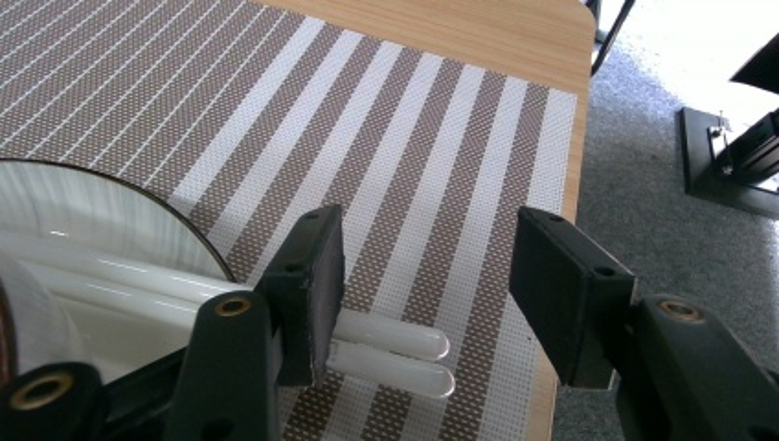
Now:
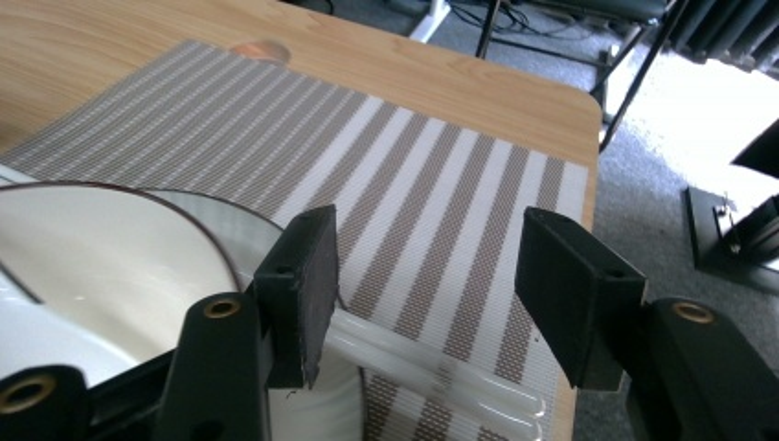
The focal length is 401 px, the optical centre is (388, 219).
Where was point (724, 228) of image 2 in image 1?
[718, 150]
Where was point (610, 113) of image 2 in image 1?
[604, 29]
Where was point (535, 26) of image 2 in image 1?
out of view
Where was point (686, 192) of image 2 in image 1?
[680, 113]
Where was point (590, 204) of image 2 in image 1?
[579, 140]
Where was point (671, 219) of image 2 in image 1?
[664, 143]
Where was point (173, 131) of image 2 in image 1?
[51, 76]
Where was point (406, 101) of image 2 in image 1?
[352, 22]
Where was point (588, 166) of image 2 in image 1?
[578, 92]
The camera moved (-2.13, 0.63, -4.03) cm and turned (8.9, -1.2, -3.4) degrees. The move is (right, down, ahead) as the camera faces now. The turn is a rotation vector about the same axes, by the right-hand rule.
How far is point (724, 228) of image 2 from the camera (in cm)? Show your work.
In image 1: (718, 150)
Lens distortion: small
With the camera's turn undone = (718, 150) rotated by (-8.9, 1.2, 3.4) degrees = (730, 232)
Parallax in x = 730 − 724 = 6 px, too small to triangulate
Estimated depth ≈ 106.2 cm
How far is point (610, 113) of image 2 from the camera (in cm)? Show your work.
In image 1: (604, 29)
Lens distortion: small
With the camera's turn undone = (604, 29) rotated by (-8.9, 1.2, 3.4) degrees = (611, 111)
Parallax in y = 111 − 113 = -2 px, too small to triangulate
Estimated depth ≈ 130.1 cm
